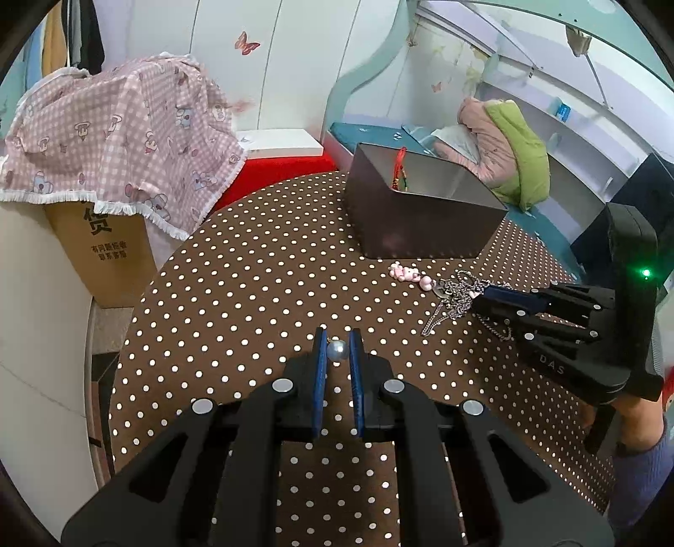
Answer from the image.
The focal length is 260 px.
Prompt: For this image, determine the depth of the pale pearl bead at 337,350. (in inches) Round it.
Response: 5 inches.

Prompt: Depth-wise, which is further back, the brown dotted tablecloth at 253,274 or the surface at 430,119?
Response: The surface at 430,119.

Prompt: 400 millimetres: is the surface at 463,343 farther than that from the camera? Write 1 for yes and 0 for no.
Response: 0

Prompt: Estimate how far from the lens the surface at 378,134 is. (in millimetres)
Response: 1324 millimetres.

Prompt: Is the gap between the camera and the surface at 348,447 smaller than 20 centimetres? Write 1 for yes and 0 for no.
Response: 1

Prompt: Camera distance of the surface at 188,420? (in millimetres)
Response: 57 millimetres.

